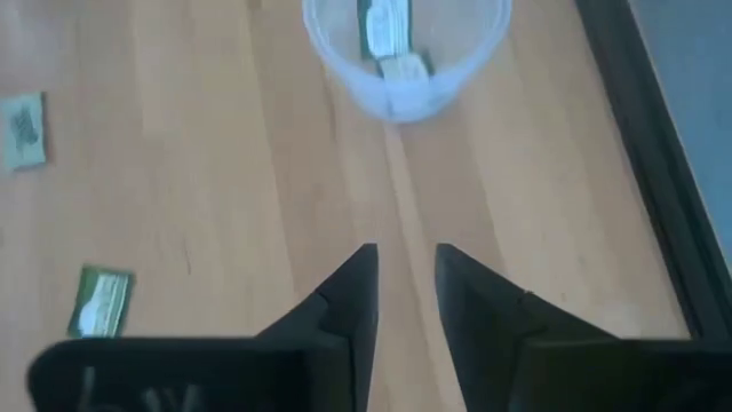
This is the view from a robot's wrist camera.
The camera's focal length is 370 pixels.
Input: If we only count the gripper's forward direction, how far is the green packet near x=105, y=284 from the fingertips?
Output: Roughly 0.132 metres.
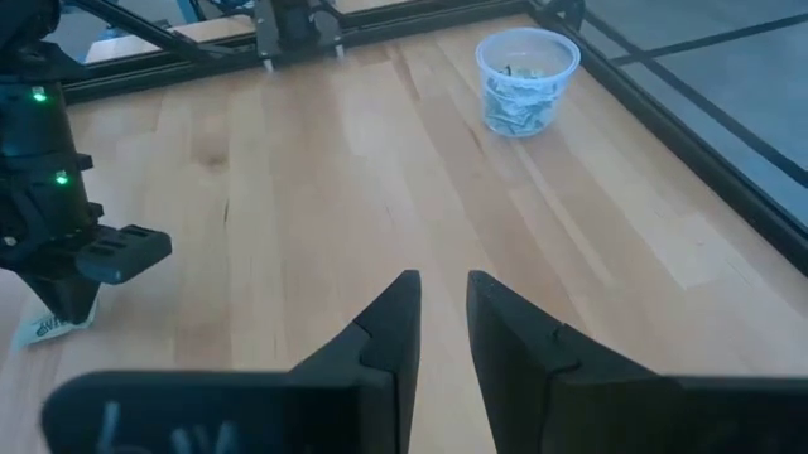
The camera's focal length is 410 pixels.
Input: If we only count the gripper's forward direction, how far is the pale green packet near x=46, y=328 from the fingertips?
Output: Roughly 0.205 metres.
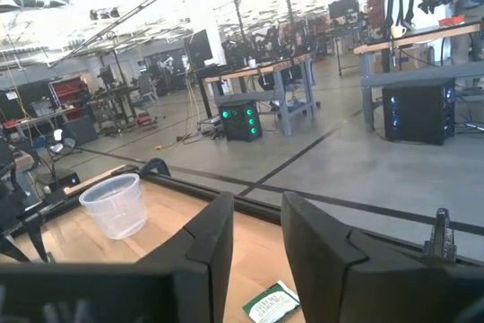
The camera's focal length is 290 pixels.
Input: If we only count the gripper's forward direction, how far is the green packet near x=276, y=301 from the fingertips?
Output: Roughly 0.132 metres.
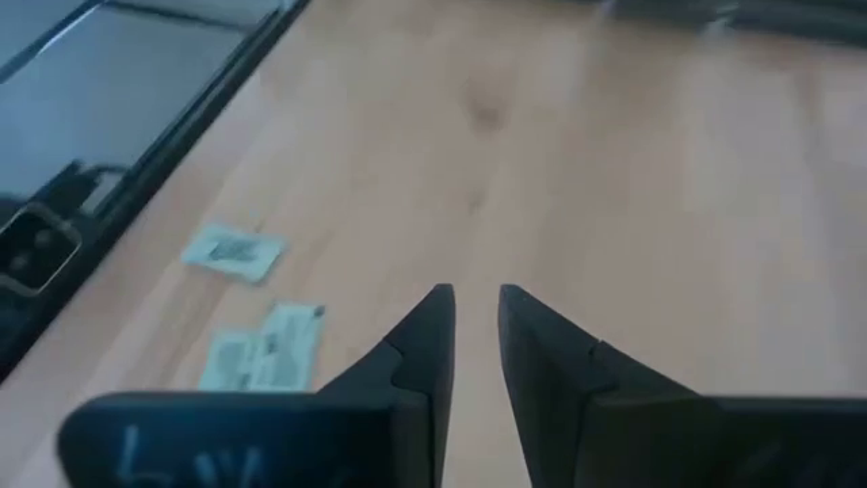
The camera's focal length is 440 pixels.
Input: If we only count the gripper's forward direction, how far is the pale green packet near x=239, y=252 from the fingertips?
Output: Roughly 0.178 metres.
